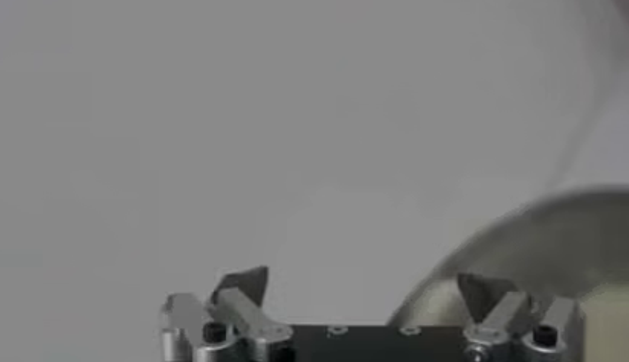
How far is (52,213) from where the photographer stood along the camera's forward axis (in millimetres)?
502

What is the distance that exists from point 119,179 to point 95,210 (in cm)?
3.8

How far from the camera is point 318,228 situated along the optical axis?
0.60 m

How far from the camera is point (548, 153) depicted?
72.9 cm

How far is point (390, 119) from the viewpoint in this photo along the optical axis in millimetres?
635

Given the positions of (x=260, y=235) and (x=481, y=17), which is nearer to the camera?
(x=260, y=235)

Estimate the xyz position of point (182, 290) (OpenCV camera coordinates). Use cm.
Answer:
(-13.8, 11.5, 54.1)

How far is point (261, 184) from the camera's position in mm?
573

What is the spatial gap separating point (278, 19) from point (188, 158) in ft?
0.63

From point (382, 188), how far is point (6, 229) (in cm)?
40.3

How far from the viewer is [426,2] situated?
65.9 centimetres

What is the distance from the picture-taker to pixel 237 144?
564 mm

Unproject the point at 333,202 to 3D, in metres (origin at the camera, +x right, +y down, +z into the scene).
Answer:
(0.023, 0.025, 0.604)

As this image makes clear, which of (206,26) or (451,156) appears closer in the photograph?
(206,26)

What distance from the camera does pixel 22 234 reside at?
0.49 meters

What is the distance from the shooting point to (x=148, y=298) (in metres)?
0.53

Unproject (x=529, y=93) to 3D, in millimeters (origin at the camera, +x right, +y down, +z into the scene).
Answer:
(316, -128, 718)

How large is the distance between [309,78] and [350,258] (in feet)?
0.73

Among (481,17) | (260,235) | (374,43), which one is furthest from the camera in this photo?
(481,17)

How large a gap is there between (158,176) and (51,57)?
0.510 ft

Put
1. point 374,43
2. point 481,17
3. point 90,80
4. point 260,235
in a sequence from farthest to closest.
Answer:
point 481,17
point 374,43
point 260,235
point 90,80

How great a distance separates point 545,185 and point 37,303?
65.8 centimetres

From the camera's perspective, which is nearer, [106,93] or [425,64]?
[106,93]
